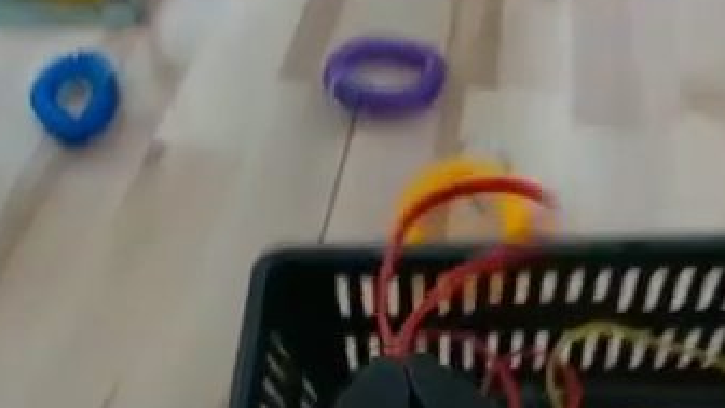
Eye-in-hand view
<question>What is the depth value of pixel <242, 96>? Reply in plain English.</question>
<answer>32.8cm, roughly.</answer>
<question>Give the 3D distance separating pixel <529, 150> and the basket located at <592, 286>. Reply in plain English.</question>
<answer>Just about 10.9cm.</answer>
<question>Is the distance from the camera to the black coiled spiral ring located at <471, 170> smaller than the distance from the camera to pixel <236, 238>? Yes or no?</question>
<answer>I can't tell, because I don't see any black coiled spiral ring.</answer>
